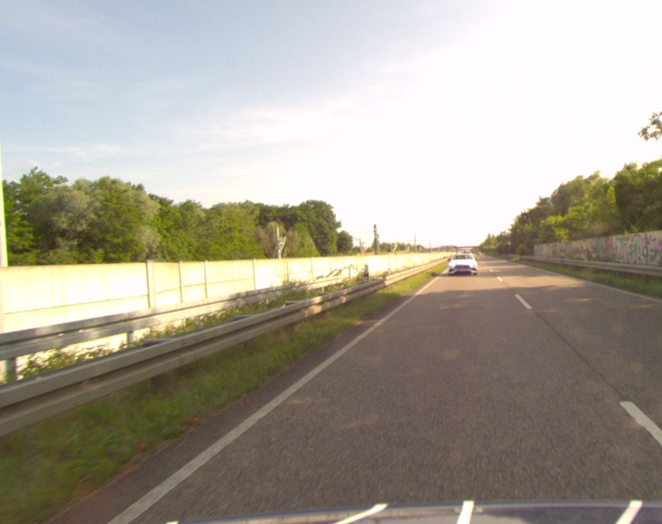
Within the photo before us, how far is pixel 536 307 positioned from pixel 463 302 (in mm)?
2652

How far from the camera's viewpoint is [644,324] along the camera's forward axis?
926 centimetres

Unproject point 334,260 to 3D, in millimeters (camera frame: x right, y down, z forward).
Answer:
(888, -105, 44104)

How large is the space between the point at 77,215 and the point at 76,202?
7.37ft

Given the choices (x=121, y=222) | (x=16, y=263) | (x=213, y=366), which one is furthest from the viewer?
(x=121, y=222)

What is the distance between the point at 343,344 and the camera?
376 inches

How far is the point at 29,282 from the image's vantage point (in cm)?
1350

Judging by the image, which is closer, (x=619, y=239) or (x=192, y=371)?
(x=192, y=371)

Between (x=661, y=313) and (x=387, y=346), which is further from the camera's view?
(x=661, y=313)

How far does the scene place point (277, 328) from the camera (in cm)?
834

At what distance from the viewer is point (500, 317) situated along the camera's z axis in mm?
12050

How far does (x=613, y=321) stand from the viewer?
9926 mm

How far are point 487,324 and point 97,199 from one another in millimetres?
65008

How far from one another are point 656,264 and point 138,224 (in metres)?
61.6

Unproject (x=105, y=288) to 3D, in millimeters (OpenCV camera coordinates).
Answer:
(-5641, 717, 15609)

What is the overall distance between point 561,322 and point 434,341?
3596mm

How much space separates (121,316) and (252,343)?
9.92m

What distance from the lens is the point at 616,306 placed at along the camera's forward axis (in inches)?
496

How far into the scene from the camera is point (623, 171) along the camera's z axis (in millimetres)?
30849

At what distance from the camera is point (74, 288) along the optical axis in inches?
578

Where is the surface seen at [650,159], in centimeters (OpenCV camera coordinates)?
(2334, -756, 3139)

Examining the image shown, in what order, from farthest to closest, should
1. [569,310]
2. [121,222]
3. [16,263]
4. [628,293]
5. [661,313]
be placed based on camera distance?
[121,222] → [16,263] → [628,293] → [569,310] → [661,313]

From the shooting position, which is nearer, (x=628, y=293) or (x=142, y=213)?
(x=628, y=293)
